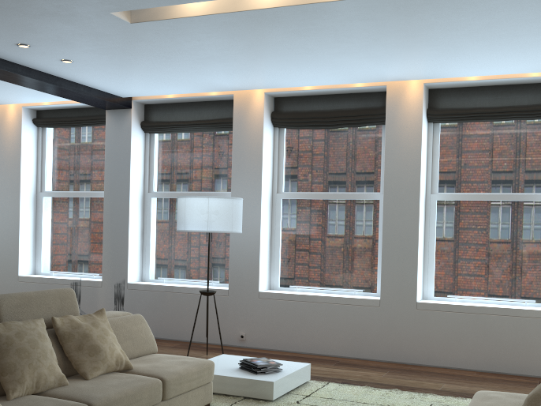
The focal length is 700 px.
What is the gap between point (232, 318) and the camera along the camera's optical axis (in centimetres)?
827

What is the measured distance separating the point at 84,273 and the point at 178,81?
3246 millimetres

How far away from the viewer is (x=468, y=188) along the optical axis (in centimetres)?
767

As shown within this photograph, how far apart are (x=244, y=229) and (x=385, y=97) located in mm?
2205

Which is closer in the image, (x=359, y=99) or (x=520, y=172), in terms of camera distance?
(x=520, y=172)

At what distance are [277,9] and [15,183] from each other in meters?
5.83

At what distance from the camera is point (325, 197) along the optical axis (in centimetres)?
825

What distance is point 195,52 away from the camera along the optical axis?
6462 millimetres

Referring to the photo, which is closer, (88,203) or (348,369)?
(348,369)

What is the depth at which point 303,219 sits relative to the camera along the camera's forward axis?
27.4 feet

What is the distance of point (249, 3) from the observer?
5205mm

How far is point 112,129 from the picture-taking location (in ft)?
29.7

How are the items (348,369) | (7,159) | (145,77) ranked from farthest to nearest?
1. (7,159)
2. (145,77)
3. (348,369)

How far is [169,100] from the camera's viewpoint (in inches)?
351

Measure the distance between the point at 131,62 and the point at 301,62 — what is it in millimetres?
1671

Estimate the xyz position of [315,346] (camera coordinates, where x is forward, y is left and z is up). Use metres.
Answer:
(7.86, -0.51, -1.62)

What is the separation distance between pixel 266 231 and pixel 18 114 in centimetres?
398

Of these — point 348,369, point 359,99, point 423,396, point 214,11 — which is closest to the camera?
point 214,11

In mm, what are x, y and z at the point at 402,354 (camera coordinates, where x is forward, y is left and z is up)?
(7479, -1423, -1627)

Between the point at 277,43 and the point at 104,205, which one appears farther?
the point at 104,205

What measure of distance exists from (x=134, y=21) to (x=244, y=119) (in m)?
2.88

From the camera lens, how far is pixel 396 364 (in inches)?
292

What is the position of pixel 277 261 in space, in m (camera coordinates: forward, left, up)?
(8.44, -0.09, -0.70)
